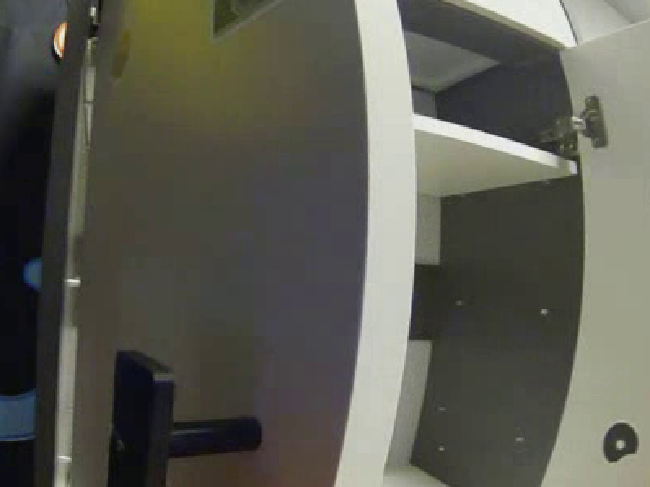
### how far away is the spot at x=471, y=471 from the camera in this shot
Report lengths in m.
Close to 0.631 metres.

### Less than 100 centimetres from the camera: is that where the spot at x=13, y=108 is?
yes

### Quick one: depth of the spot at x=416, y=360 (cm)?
Somewhere near 76.6 centimetres.

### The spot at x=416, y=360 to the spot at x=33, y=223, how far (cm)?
roughly 59.7 centimetres

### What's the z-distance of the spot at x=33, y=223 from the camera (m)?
Its depth is about 0.624 metres.

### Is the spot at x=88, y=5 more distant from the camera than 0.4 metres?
no

